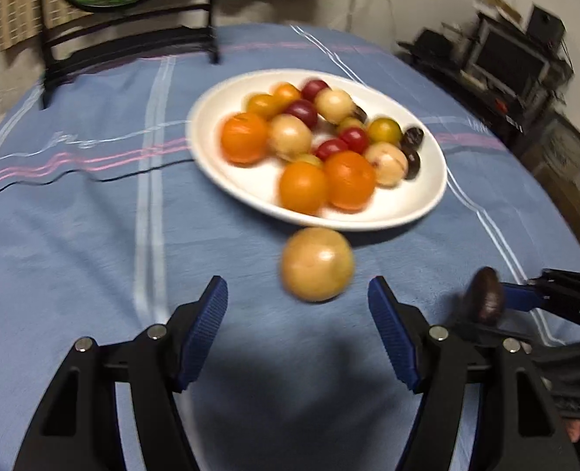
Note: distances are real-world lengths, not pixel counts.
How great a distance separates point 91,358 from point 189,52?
0.55 m

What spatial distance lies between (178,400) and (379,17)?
1496mm

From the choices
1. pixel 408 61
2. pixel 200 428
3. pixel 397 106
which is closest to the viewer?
pixel 200 428

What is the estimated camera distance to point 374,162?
0.22 meters

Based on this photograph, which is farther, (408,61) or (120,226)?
(408,61)

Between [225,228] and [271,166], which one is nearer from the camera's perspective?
[225,228]

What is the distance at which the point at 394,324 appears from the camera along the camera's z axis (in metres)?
0.09

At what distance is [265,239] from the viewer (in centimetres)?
19.5

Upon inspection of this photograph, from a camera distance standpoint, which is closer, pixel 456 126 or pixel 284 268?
pixel 284 268

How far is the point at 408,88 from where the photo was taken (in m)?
0.39

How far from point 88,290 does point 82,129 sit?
22.8 cm

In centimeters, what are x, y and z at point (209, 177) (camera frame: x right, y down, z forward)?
(-7.0, -4.9, 22.0)

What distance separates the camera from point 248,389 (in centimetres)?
13.2

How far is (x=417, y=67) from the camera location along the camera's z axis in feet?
3.31

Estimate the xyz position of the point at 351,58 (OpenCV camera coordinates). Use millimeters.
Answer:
(120, -344, 430)

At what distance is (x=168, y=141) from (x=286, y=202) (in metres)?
0.15

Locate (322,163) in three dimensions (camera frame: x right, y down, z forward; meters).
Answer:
(0.026, -0.059, 0.212)

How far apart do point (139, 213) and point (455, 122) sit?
17.67 inches

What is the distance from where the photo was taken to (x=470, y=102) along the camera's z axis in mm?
807

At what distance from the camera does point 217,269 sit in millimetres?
176

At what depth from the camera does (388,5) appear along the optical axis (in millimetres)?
882

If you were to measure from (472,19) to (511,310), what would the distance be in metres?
1.73

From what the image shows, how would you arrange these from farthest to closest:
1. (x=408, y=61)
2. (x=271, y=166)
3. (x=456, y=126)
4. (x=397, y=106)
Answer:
(x=408, y=61) → (x=456, y=126) → (x=397, y=106) → (x=271, y=166)
